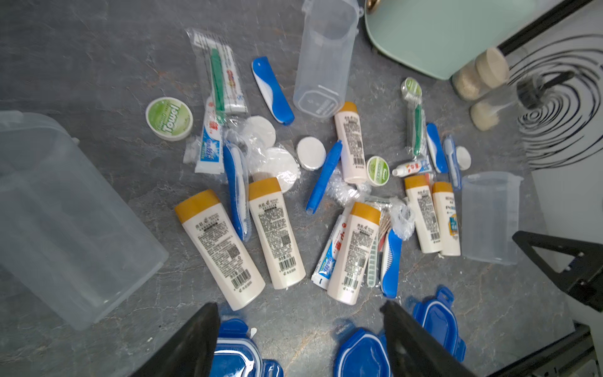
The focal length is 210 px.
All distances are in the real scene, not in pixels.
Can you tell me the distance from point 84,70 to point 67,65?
1.4 cm

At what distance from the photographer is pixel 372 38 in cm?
38.4

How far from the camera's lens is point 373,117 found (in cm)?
37.8

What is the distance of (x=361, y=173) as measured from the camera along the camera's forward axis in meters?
0.30

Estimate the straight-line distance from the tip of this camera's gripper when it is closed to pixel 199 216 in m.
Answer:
0.16

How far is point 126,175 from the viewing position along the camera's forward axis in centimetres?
21.8

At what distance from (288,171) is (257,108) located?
9.4cm

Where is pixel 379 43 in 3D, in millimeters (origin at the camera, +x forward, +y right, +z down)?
(385, 147, -252)

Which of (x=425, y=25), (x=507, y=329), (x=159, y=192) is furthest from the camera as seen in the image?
(x=507, y=329)

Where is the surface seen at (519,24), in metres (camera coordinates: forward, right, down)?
(0.341, 0.356, -0.253)

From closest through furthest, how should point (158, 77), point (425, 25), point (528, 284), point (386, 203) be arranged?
point (158, 77), point (386, 203), point (425, 25), point (528, 284)

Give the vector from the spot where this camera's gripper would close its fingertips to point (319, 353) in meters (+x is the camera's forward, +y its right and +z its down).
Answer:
(0.161, 0.024, 0.135)

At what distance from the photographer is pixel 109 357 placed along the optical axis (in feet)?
0.61

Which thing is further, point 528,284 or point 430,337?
point 528,284

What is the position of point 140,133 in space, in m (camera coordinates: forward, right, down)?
(0.231, -0.175, -0.059)

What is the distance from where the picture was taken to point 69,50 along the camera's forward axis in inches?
8.72

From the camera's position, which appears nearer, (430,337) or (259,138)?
(430,337)

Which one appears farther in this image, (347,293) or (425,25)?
(425,25)

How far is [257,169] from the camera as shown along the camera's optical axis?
259mm

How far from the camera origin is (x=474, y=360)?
0.35 meters

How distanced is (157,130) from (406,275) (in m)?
0.39

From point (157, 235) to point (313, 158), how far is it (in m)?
0.20

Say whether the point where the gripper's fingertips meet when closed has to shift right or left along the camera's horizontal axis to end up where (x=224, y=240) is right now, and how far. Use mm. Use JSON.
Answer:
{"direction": "left", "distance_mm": 78}

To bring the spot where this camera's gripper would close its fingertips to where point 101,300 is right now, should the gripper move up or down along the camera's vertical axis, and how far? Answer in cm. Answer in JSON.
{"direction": "down", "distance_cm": 2.0}

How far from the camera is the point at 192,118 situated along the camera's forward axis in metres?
0.25

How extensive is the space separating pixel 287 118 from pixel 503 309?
1.718 ft

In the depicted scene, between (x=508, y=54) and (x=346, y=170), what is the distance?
77.5 cm
